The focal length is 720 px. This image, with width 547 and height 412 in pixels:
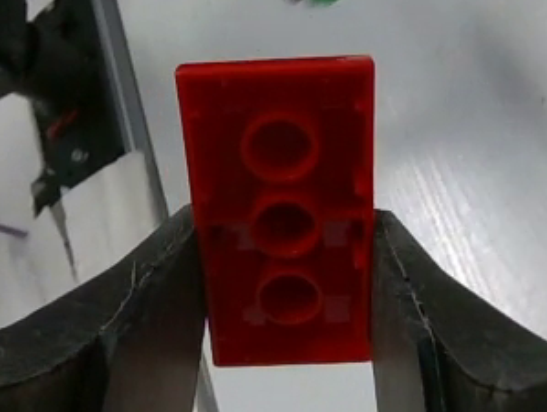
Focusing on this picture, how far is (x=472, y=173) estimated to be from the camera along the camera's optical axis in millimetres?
424

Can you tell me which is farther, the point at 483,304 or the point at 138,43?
the point at 138,43

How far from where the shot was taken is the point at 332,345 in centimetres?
14.2

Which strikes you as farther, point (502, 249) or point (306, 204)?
point (502, 249)

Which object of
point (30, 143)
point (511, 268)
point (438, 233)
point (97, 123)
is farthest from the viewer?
point (30, 143)

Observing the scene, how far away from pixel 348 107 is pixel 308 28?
418mm

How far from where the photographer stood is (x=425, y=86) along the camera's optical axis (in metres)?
0.454

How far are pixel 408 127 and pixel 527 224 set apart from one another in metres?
0.100

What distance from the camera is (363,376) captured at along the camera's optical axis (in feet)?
1.449

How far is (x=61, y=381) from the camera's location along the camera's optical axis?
0.069 metres

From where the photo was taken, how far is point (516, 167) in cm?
41.0

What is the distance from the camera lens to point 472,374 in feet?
0.219

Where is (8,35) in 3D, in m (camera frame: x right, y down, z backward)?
(-0.202, -0.130, -0.549)

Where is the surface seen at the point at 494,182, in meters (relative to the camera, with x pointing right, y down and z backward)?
(0.130, -0.014, -0.416)

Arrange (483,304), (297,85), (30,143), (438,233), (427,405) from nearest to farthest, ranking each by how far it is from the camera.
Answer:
(427,405)
(483,304)
(297,85)
(438,233)
(30,143)

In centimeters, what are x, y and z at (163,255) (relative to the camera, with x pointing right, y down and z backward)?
(-1.7, 0.7, -11.4)

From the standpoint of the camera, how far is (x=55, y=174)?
0.640m

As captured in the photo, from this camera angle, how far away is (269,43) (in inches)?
21.21

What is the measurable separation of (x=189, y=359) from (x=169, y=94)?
19.16 inches

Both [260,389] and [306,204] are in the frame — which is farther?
[260,389]

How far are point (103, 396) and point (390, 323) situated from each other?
0.039 meters

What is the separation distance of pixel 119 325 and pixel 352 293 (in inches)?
2.26

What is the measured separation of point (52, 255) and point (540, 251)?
0.412m
